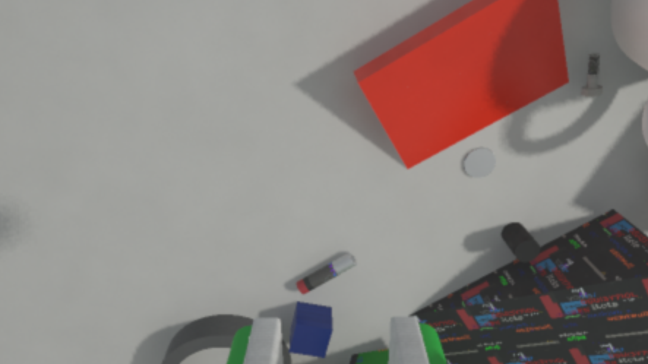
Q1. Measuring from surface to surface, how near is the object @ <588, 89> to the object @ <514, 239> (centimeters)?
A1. 9.0 centimetres

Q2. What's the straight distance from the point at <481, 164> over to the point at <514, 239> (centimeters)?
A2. 5.4 centimetres

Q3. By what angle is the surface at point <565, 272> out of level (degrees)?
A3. 90°

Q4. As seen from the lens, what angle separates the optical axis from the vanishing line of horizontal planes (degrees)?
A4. 67°

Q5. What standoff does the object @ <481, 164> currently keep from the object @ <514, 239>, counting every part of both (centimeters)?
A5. 4.1 centimetres

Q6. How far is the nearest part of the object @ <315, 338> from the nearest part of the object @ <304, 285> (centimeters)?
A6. 1.1 centimetres

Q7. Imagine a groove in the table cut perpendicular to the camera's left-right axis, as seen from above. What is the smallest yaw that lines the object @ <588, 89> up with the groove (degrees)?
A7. 6°

